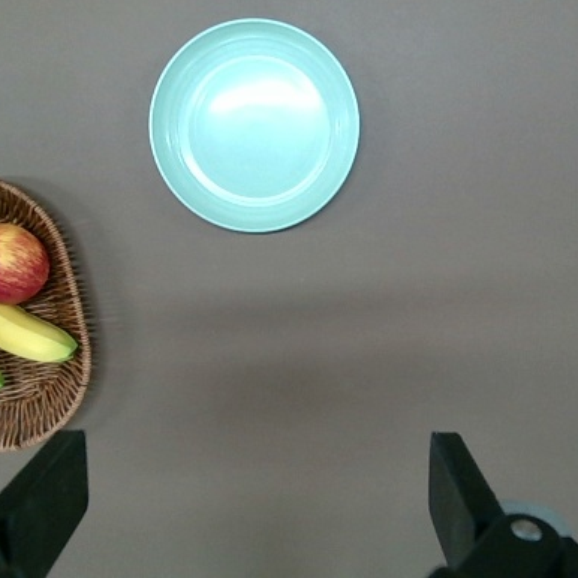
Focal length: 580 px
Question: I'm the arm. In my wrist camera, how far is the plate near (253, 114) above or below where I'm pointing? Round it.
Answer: up: 13 cm

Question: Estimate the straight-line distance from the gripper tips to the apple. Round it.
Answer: roughly 43 cm

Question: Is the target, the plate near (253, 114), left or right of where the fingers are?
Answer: left

